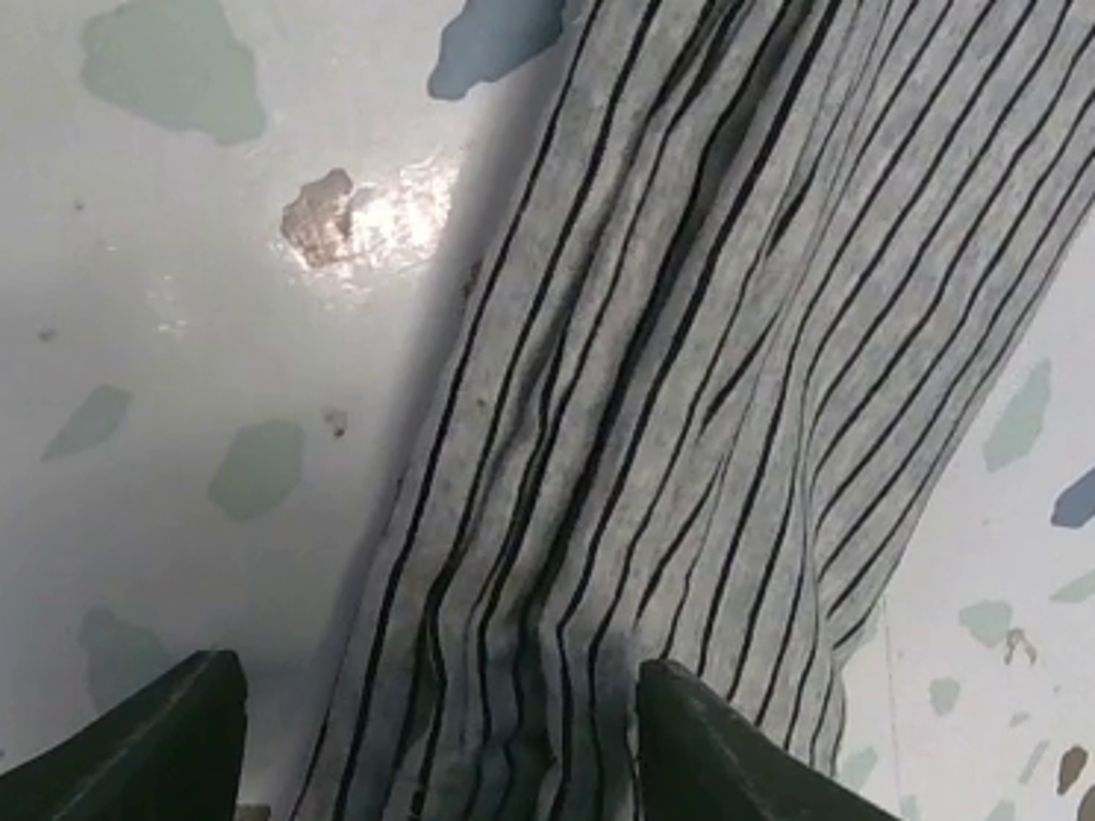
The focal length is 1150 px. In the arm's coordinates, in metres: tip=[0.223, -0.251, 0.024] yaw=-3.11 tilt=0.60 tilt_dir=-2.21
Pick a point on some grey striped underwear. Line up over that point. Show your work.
Grey striped underwear: pixel (899, 7)
Where the gripper would land: (426, 667)
Offset right in the picture ≈ 0.067 m
Offset up in the picture ≈ 0.082 m
Picture right, in the arm's axes = (cos(yaw), sin(yaw)) = (cos(-3.11), sin(-3.11)) = (-1.000, -0.032)
Picture up, in the arm's axes = (-sin(yaw), cos(yaw)) = (0.032, -1.000)
Move = offset right * picture right + offset up * picture up = 0.067 * (-1.000, -0.032) + 0.082 * (0.032, -1.000) = (-0.064, -0.084) m
Target = tip + move = (0.223, -0.251) + (-0.064, -0.084) = (0.159, -0.335) m
Distance to move = sqrt((-0.064)^2 + (-0.084)^2) = 0.106 m
Lined up to begin with (within 0.02 m)? 0.106 >= 0.02, so no
